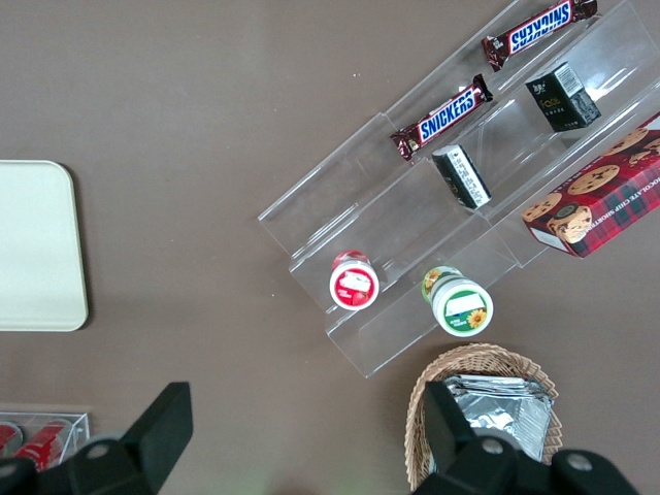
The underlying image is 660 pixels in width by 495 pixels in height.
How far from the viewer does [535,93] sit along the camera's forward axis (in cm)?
45.6

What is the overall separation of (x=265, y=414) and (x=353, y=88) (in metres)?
0.505

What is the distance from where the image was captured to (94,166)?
568 millimetres

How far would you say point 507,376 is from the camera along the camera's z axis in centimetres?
59.6

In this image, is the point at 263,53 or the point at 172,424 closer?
the point at 172,424

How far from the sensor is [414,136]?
492 mm

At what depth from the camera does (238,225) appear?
58.8cm

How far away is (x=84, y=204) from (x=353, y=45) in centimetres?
43.1

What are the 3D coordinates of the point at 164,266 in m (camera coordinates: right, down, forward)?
(-0.251, 0.032, 0.598)

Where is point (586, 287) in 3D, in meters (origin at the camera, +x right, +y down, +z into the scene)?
(0.370, 0.063, 0.610)

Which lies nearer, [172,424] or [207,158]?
[172,424]

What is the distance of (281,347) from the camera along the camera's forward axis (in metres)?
0.625

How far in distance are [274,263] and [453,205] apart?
27.0 cm

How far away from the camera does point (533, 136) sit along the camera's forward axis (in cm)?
56.5

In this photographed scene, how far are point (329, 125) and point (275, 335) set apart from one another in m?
0.319

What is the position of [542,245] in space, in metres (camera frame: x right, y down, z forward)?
(0.248, 0.002, 0.493)

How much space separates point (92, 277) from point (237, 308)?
21.4cm

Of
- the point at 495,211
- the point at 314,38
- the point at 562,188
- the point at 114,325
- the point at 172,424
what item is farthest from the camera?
the point at 114,325

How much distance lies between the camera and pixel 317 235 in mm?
586

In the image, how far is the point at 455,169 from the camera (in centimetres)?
43.1

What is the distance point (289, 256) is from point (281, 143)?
16.0 centimetres

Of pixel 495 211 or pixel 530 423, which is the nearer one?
pixel 495 211

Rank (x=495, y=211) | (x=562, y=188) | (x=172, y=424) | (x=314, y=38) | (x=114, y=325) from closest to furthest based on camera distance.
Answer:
(x=172, y=424)
(x=562, y=188)
(x=495, y=211)
(x=314, y=38)
(x=114, y=325)
